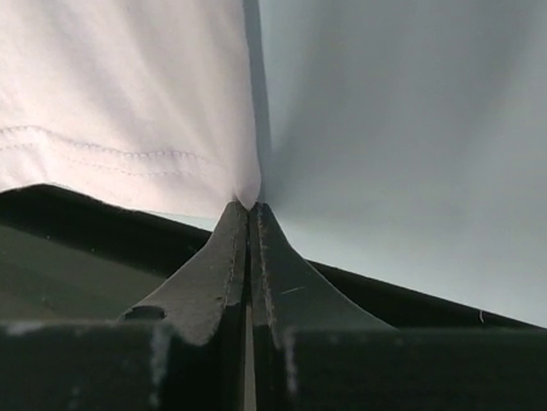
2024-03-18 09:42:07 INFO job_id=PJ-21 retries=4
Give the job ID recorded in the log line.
PJ-21
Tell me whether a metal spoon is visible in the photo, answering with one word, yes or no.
No
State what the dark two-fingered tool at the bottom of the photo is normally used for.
Gripping and holding objects
Estimate the distance between the camera and point (374, 12). Reply in plain English.
The range from the camera to point (374, 12) is 11.4cm.
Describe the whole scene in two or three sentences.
A white piece of fabric with a stitched hem lies at the upper left, its corner at the tips of a dark two-fingered gripper. A smooth, pale blue-grey surface fills the right side. A black band runs diagonally below it, with a dark greenish-grey area at the lower left.
